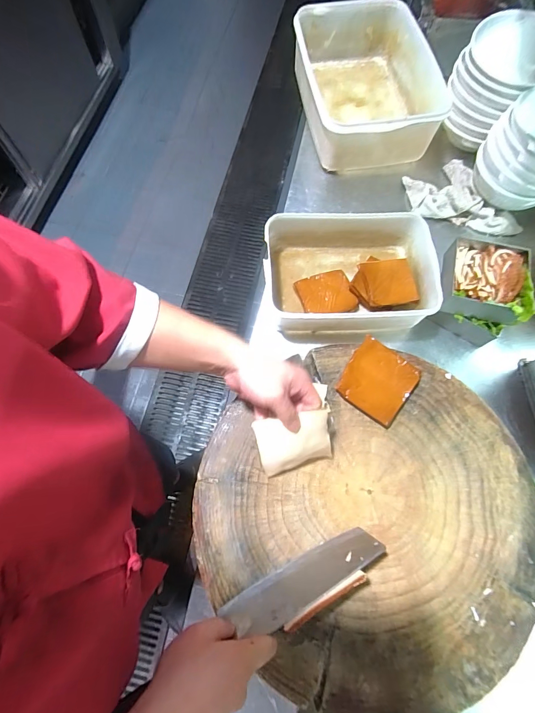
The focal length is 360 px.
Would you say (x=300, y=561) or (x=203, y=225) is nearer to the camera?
(x=300, y=561)

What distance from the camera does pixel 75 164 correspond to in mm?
1832

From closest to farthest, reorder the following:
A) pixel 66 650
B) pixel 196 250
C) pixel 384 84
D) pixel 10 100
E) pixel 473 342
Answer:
pixel 66 650, pixel 473 342, pixel 384 84, pixel 10 100, pixel 196 250

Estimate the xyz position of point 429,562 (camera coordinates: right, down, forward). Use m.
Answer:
(0.215, 0.273, 0.474)

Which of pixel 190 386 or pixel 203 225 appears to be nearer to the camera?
pixel 190 386

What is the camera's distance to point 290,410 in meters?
0.431

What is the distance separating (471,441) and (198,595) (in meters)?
0.457

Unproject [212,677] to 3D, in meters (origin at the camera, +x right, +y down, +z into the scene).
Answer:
(-0.048, 0.280, 0.311)

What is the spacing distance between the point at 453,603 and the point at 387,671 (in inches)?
4.53

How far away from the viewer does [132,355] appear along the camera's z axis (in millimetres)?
400

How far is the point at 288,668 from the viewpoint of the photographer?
1.374 feet

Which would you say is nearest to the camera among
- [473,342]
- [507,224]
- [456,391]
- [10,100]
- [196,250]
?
[456,391]

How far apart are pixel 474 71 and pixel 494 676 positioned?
101.5 cm

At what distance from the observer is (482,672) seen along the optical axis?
1.386 feet

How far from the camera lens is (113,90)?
2087 millimetres

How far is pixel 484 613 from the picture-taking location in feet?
1.457

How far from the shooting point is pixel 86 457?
294 millimetres

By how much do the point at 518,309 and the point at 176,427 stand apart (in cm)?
119.7

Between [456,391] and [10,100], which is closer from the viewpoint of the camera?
[456,391]

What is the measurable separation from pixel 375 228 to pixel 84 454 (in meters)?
0.615

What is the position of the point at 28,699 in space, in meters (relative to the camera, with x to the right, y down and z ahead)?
(-0.146, 0.209, 0.217)

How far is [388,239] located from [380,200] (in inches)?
5.15

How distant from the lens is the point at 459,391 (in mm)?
539
